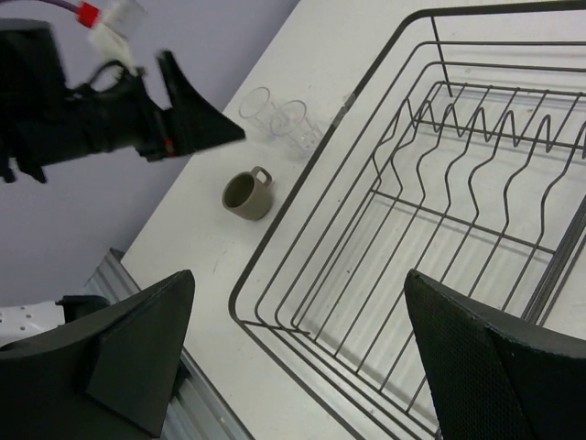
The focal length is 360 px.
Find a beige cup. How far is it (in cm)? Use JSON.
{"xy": [247, 197], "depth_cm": 57.4}
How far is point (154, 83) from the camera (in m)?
0.698
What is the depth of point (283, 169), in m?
0.589
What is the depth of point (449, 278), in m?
0.377
